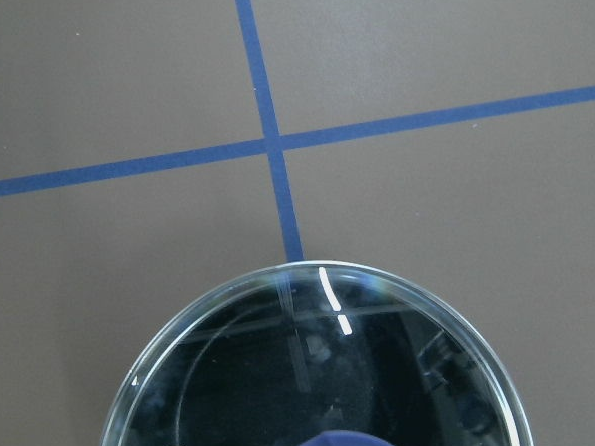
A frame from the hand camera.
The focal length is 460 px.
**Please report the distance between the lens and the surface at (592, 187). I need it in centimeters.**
30.8

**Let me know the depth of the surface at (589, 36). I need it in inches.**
12.9

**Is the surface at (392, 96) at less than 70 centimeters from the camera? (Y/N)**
Y

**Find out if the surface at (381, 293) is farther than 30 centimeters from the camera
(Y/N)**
N

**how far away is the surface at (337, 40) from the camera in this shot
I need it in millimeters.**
314

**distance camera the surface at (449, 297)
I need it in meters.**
0.290

